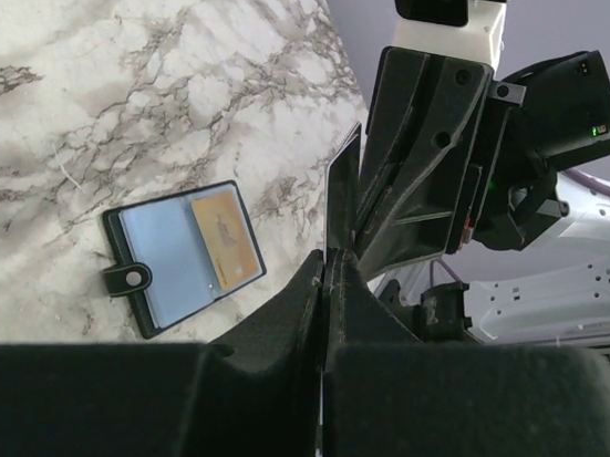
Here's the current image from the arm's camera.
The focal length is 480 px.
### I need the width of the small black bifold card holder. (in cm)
9.9 cm

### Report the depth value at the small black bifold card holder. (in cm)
40.9 cm

